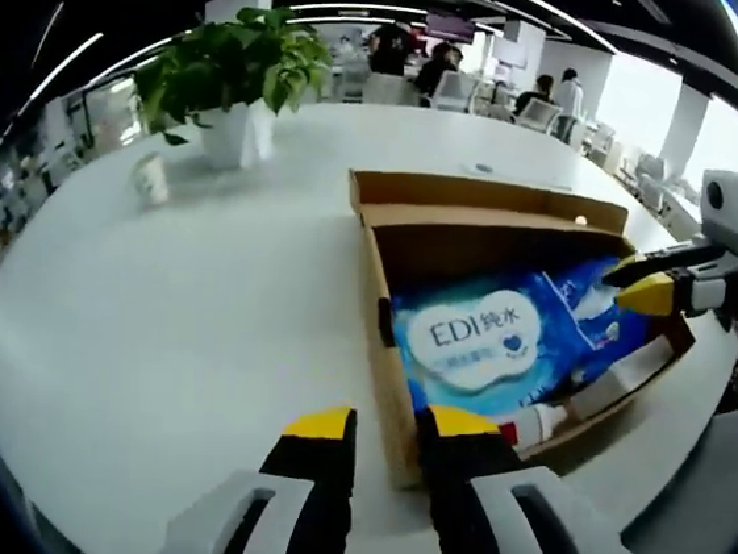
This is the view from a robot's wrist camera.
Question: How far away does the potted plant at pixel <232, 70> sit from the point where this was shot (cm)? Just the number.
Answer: 29.2

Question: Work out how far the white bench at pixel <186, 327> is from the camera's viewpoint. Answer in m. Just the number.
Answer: 0.222

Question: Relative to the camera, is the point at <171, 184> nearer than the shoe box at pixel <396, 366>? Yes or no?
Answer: No.

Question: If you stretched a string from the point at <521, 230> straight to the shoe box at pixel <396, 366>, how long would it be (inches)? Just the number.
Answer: 6.2

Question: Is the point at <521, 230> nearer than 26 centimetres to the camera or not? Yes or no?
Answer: Yes.

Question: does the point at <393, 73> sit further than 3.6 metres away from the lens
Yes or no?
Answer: No.

